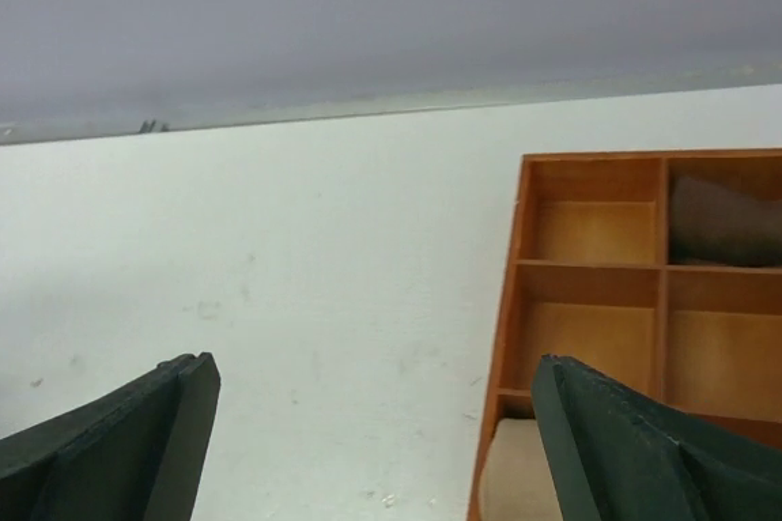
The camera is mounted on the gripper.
Question: Can you see if the wooden tray @ (718, 338) is left of the fingertips? Return a boolean.
Answer: False

Question: Would moving the gripper 30 cm in its pointing direction leave it still before the wooden tray @ (718, 338)? Return a boolean.
Answer: False

